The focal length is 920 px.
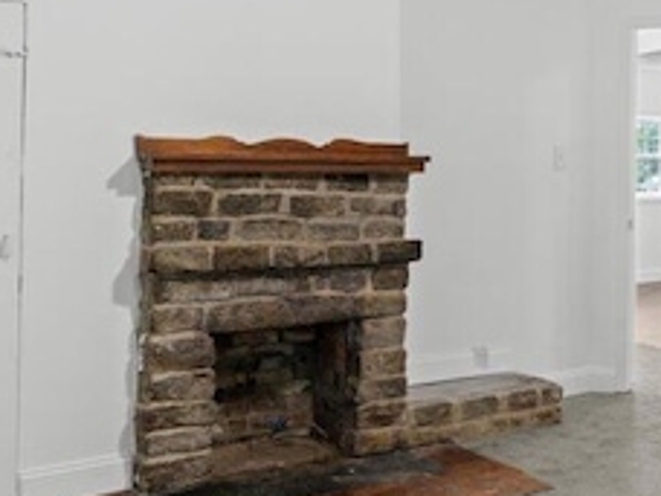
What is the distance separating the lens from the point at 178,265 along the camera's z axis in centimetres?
367

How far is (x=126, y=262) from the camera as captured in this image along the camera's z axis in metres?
3.87

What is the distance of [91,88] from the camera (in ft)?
12.4

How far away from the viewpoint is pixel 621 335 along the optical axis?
5159 millimetres

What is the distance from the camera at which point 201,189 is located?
147 inches

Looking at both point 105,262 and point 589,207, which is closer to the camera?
point 105,262

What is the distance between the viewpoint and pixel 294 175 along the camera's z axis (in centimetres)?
391

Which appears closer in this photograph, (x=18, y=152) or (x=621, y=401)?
(x=18, y=152)

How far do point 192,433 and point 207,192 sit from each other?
93cm

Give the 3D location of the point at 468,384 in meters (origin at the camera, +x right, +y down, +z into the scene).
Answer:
(0.71, 0.69, 4.66)

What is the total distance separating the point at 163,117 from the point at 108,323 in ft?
2.76

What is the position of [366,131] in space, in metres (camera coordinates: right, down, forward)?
(0.18, -0.55, 4.30)

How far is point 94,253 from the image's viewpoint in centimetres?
382

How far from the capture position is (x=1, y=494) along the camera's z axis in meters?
3.73

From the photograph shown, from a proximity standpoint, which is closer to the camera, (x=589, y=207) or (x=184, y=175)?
(x=184, y=175)

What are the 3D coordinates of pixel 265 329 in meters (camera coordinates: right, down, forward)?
(-0.25, 0.34, 4.09)

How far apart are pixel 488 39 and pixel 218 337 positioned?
2.13m

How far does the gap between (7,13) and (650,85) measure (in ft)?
26.4

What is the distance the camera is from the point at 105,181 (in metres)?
3.81

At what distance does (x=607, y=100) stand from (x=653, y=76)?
5433 millimetres

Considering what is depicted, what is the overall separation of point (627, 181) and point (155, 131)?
8.75ft
